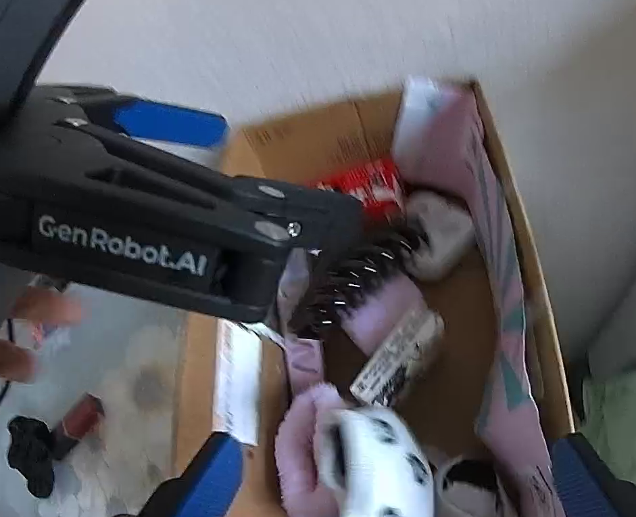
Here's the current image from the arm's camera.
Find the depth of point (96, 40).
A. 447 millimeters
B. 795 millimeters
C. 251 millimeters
C
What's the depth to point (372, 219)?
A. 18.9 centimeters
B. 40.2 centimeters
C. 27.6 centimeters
C
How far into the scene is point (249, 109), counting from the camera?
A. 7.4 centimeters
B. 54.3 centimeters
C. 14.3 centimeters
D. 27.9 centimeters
D
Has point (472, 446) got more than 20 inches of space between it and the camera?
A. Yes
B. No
B
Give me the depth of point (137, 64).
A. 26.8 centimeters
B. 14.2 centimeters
A
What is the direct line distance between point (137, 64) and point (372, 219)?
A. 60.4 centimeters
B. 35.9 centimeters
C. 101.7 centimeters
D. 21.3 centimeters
D
